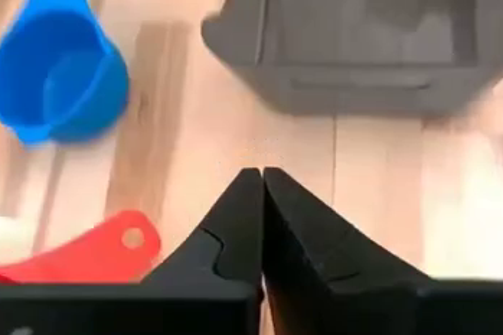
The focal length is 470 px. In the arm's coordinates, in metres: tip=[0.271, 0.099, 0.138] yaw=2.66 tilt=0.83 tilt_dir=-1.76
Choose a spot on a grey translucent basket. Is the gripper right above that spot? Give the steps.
Grey translucent basket: pixel (386, 10)
Going straight down, the gripper lands at: (322, 258)
Offset right in the image ≈ 0.049 m
Offset up in the image ≈ 0.135 m
Image right, in the arm's axes = (cos(yaw), sin(yaw)) = (cos(2.66), sin(2.66)) = (-0.886, 0.463)
Image up, in the arm's axes = (-sin(yaw), cos(yaw)) = (-0.463, -0.886)
Move = offset right × image right + offset up × image up = 0.049 × (-0.886, 0.463) + 0.135 × (-0.463, -0.886) = (-0.106, -0.097) m
Goal = tip + move = (0.271, 0.099) + (-0.106, -0.097) = (0.165, 0.002) m
Length of the move = √((-0.106)² + (-0.097)²) = 0.144 m
Lined up (within 0.02 m)? 0.144 ≥ 0.02, so no
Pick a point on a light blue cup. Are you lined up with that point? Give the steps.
Light blue cup: pixel (56, 80)
Going straight down, the gripper lands at: (322, 258)
Offset right in the image ≈ -0.169 m
Offset up in the image ≈ 0.121 m
Image right, in the arm's axes = (cos(yaw), sin(yaw)) = (cos(2.66), sin(2.66)) = (-0.886, 0.463)
Image up, in the arm's axes = (-sin(yaw), cos(yaw)) = (-0.463, -0.886)
Move = offset right × image right + offset up × image up = -0.169 × (-0.886, 0.463) + 0.121 × (-0.463, -0.886) = (0.094, -0.185) m
Goal = tip + move = (0.271, 0.099) + (0.094, -0.185) = (0.365, -0.086) m
Length of the move = √(0.094² + (-0.185)²) = 0.208 m
Lined up (within 0.02 m)? 0.208 ≥ 0.02, so no
